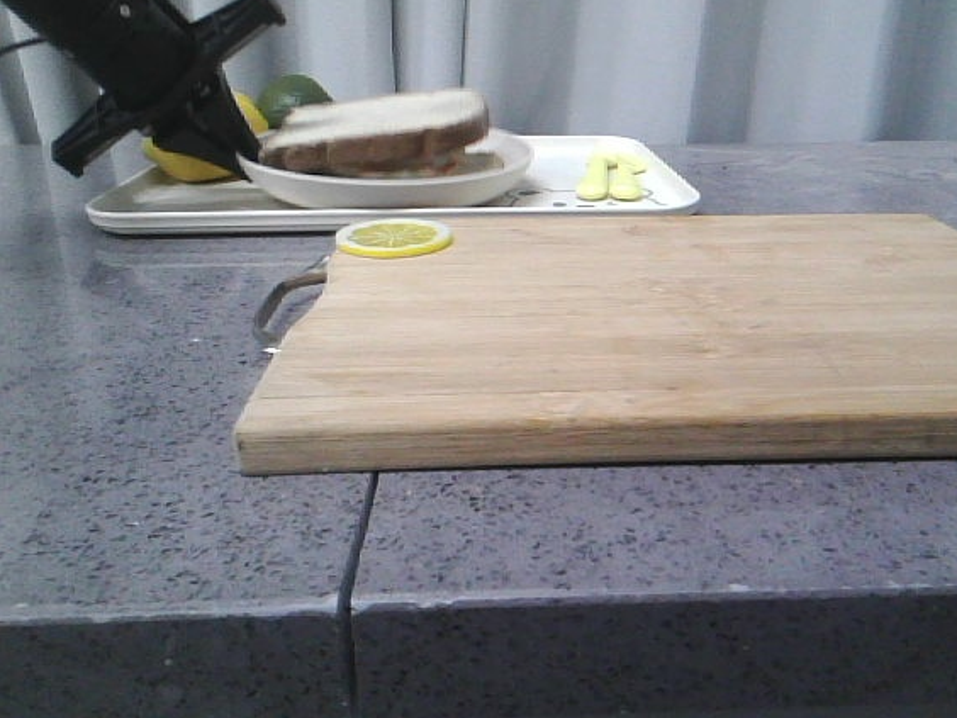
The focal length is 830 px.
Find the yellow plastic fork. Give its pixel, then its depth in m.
(591, 187), 0.563 m
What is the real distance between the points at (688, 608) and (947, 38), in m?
0.832
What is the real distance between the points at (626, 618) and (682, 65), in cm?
68.0
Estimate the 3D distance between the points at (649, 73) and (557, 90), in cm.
9.7
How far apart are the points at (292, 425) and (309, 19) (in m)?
0.628
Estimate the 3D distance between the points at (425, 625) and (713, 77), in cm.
72.6
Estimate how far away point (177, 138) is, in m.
0.507
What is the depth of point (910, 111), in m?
0.888
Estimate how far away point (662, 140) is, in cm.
81.1
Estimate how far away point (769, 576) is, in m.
0.212
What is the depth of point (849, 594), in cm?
21.0
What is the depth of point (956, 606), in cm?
21.4
